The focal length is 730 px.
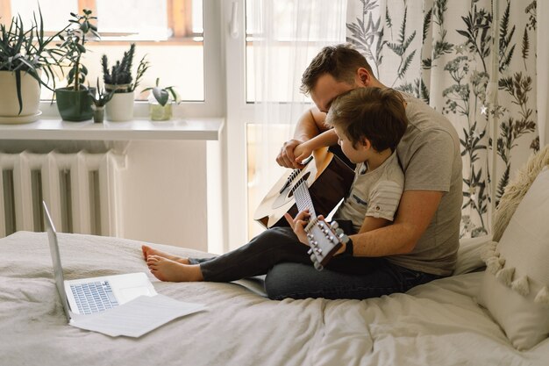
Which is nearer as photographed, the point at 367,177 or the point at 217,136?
the point at 367,177

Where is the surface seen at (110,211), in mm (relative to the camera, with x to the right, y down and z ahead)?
(-626, 110, 2766)

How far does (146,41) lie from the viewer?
2.89 m

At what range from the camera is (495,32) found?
2.43m

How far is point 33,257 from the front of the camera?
2.01 meters

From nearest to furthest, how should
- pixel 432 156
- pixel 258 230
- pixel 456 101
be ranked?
1. pixel 432 156
2. pixel 456 101
3. pixel 258 230

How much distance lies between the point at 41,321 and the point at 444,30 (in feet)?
5.27

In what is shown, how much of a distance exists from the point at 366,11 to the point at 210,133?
2.33 feet

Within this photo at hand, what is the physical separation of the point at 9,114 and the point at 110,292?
4.11 feet

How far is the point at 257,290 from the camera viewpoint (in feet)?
6.36

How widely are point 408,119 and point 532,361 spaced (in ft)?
2.23

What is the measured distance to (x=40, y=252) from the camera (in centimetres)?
206

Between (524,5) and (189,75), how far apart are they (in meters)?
1.30

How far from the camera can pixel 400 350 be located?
146 centimetres

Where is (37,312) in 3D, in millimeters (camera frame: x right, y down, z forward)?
(-538, 294, 1646)

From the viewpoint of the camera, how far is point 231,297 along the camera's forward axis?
5.81ft

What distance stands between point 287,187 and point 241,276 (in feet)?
1.37

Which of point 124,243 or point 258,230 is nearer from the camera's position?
point 124,243

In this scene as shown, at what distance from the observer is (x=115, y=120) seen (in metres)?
2.83

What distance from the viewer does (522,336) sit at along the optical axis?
1.50 metres

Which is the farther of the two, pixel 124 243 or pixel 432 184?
pixel 124 243

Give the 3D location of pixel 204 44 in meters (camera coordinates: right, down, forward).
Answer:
(-0.28, -0.55, 2.88)

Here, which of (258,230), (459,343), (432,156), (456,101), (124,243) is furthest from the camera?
(258,230)
